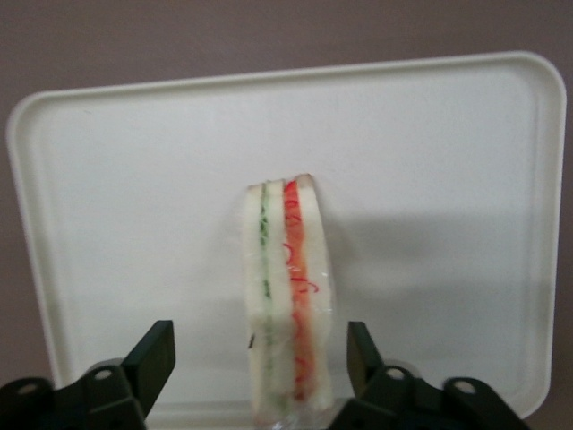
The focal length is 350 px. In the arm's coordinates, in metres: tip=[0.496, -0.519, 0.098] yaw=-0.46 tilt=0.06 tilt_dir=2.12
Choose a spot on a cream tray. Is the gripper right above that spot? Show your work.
Cream tray: at (134, 179)
Spot straight below the gripper: (267, 313)
Error right in the picture ≈ -0.102 m
Error up in the picture ≈ 0.070 m
Picture right, in the arm's axes = (cos(yaw), sin(yaw)) = (cos(-0.46), sin(-0.46)) = (0.896, -0.444)
Picture up, in the arm's axes = (-sin(yaw), cos(yaw)) = (0.444, 0.896)
Move = error right * picture right + error up * picture up = -0.102 * (0.896, -0.444) + 0.070 * (0.444, 0.896) = (-0.060, 0.108) m
Target = tip + move = (0.496, -0.519) + (-0.060, 0.108) = (0.436, -0.411) m
Length of the move = sqrt((-0.060)^2 + 0.108^2) = 0.124 m
Lined up (within 0.02 m)? 0.124 >= 0.02, so no
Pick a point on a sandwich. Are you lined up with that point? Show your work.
Sandwich: at (286, 305)
Spot straight below the gripper: (267, 313)
Error right in the picture ≈ 0.011 m
Error up in the picture ≈ 0.003 m
Picture right, in the arm's axes = (cos(yaw), sin(yaw)) = (cos(-0.46), sin(-0.46)) = (0.896, -0.444)
Picture up, in the arm's axes = (-sin(yaw), cos(yaw)) = (0.444, 0.896)
Move = error right * picture right + error up * picture up = 0.011 * (0.896, -0.444) + 0.003 * (0.444, 0.896) = (0.011, -0.002) m
Target = tip + move = (0.496, -0.519) + (0.011, -0.002) = (0.507, -0.521) m
Length of the move = sqrt(0.011^2 + (-0.002)^2) = 0.011 m
Lined up (within 0.02 m)? 0.011 < 0.02, so yes
